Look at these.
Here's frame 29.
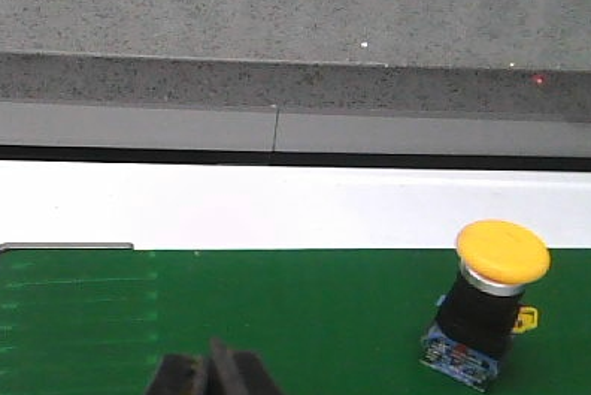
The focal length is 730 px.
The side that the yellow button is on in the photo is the right.
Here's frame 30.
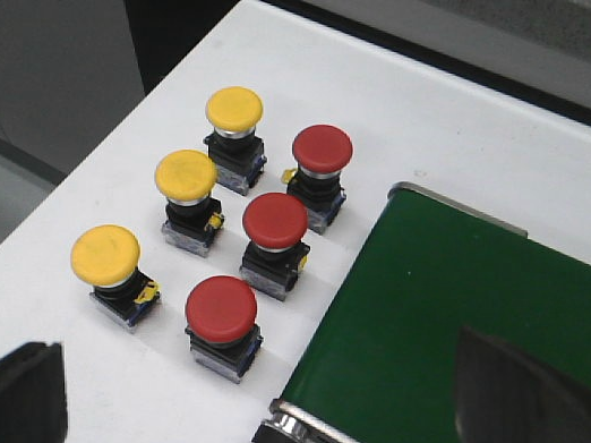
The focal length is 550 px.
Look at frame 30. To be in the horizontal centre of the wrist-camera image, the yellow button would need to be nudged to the right.
